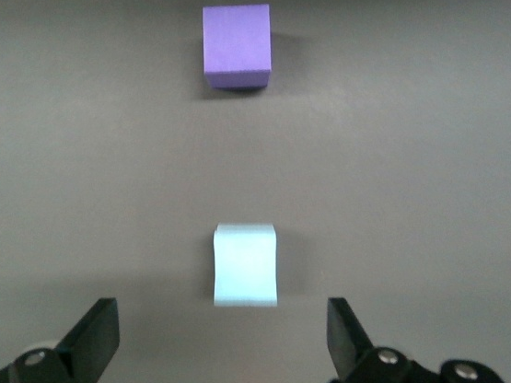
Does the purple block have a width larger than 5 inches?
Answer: No.
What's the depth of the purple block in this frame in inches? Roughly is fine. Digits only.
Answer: 13
